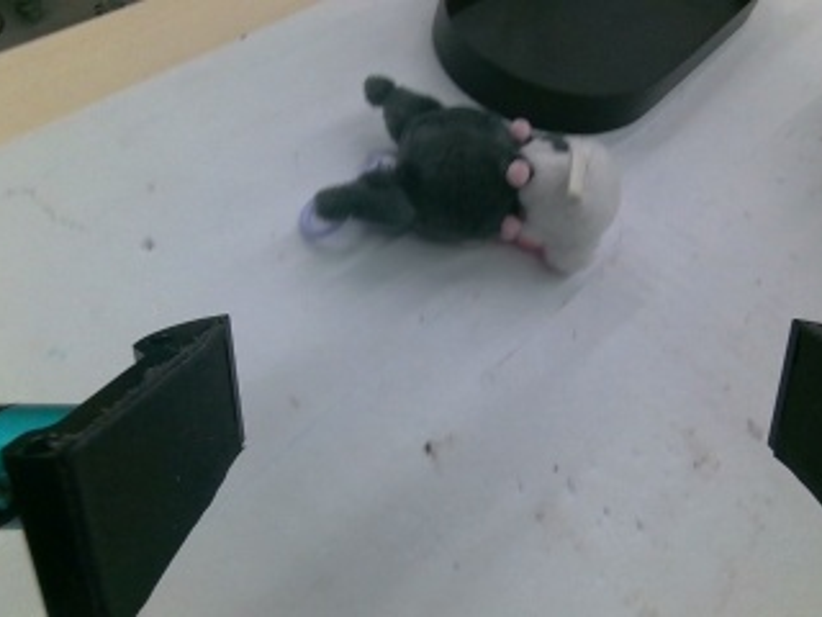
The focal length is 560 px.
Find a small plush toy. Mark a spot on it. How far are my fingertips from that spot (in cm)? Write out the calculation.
Where the fingertips would meet: at (497, 345), depth ≈ 11.4 cm
Small plush toy: at (440, 196), depth ≈ 23.4 cm
Ahead = object depth − fingertip depth = 23.4 − 11.4 = 12.0 cm
Right of the fingertips ≈ -1.4 cm
Down from the fingertips ≈ -5.4 cm
Straight-line distance = √(ahead² + right² + down²) = √(12.0² + (-1.4)² + (-5.4)²) = 13.2 cm
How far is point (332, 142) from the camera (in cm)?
29.3
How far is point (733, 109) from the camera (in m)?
0.355
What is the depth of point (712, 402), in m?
0.251
